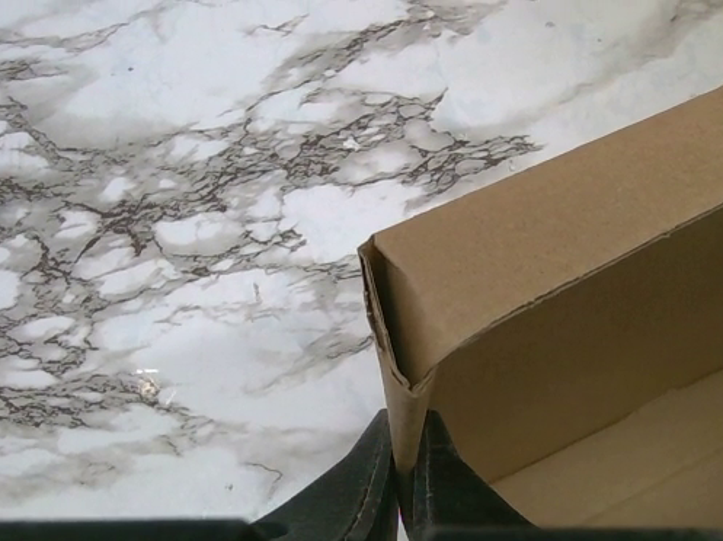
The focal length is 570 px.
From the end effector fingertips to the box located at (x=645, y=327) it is 8.8 cm.
